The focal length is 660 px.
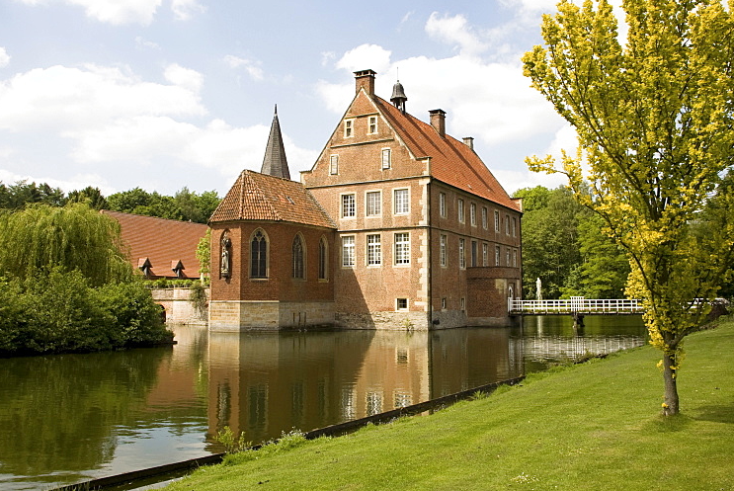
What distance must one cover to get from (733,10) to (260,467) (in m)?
8.40

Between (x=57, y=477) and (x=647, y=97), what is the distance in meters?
9.16

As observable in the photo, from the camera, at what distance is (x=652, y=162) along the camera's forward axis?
864 centimetres

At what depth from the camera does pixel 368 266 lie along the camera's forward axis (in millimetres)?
40061

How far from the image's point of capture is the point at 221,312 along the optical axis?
118 feet

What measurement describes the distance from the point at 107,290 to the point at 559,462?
76.8 ft

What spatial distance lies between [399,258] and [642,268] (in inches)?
1200

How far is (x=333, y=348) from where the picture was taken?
2746 cm

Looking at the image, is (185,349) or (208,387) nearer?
(208,387)

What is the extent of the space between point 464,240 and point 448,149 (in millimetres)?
8123

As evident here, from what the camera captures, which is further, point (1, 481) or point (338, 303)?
point (338, 303)

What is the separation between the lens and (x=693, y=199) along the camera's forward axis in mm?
8408

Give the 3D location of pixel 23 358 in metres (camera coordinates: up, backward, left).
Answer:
(-3.87, -22.89, 11.84)

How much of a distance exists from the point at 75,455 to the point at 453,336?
25.8 meters

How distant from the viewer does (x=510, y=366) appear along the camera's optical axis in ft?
67.7

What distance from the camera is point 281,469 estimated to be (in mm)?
8162

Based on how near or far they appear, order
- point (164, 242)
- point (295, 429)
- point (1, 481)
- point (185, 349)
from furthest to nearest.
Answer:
point (164, 242) > point (185, 349) > point (295, 429) > point (1, 481)

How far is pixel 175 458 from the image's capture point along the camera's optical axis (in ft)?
32.0

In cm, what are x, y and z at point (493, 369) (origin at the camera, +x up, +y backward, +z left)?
(-366, -1971, -372)

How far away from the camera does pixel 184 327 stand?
41.1 meters

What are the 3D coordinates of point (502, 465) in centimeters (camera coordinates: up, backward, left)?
(-241, -738, -148)

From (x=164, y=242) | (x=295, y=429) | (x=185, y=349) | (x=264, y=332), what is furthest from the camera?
(x=164, y=242)

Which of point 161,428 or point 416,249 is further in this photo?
point 416,249
